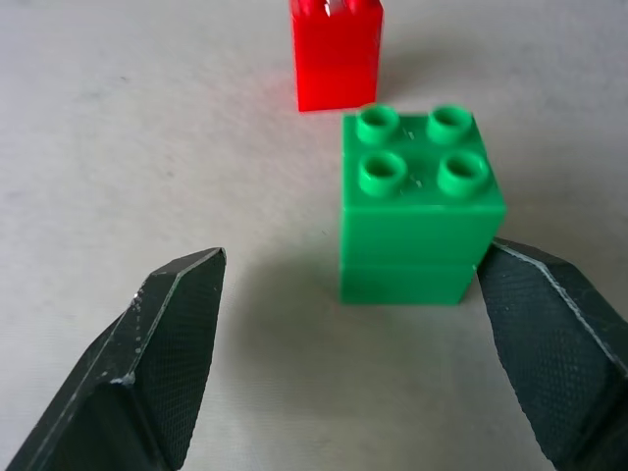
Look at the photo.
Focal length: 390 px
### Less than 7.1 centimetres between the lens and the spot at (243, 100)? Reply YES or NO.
NO

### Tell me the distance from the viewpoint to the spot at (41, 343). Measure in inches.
I'd say 4.1 inches.

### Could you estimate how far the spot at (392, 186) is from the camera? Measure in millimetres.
I'd estimate 79 millimetres.

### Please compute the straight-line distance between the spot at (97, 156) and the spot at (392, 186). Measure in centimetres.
Approximately 11.9 centimetres.

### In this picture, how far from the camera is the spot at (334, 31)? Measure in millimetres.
It's 129 millimetres away.

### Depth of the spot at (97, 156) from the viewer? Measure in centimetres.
Around 14.5 centimetres.

